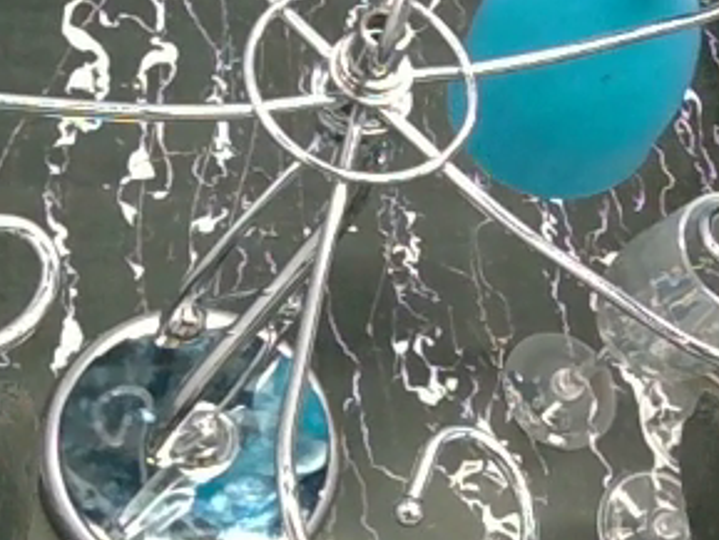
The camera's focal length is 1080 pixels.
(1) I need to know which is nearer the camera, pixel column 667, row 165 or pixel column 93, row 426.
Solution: Pixel column 93, row 426.
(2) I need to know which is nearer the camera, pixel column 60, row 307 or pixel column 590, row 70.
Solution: Pixel column 590, row 70.
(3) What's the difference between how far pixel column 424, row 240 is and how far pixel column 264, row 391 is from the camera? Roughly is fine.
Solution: 3 inches.
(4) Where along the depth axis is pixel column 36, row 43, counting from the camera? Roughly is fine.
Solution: 24 inches.
